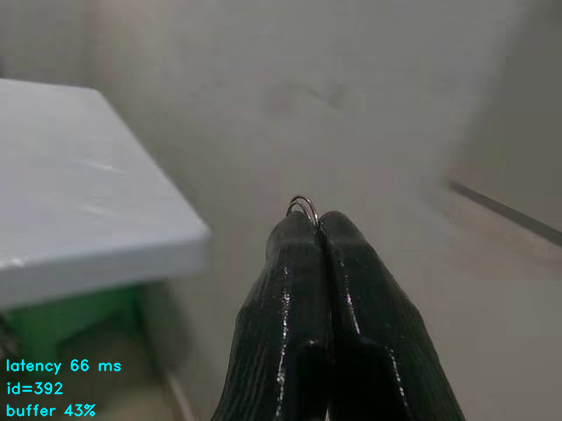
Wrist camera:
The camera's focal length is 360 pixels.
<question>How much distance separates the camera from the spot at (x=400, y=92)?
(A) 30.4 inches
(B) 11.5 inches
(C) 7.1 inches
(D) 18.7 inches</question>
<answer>B</answer>
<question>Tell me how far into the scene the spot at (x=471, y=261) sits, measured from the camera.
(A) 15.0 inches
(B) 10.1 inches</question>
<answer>B</answer>
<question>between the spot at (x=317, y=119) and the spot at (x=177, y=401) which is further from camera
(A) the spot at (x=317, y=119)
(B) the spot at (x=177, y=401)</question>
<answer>B</answer>
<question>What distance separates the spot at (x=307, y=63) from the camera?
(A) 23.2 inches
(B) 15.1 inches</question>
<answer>B</answer>
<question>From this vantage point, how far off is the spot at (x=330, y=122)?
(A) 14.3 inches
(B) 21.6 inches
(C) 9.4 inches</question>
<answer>A</answer>
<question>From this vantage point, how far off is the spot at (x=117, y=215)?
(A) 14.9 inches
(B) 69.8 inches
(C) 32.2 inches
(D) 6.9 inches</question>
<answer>A</answer>
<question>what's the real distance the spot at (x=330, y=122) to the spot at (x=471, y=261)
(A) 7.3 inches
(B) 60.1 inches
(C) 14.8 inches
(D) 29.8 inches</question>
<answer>A</answer>
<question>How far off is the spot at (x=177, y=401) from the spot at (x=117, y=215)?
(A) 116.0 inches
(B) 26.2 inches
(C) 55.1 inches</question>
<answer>B</answer>
